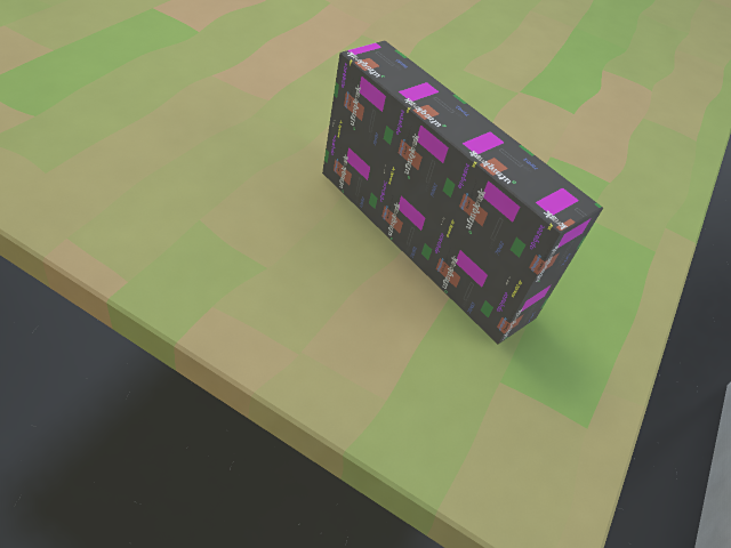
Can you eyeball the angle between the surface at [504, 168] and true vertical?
90 degrees
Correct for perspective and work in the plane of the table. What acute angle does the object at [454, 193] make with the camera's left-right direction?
51 degrees
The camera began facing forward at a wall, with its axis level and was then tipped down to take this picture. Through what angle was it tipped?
48 degrees
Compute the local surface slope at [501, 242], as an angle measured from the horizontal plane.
90 degrees
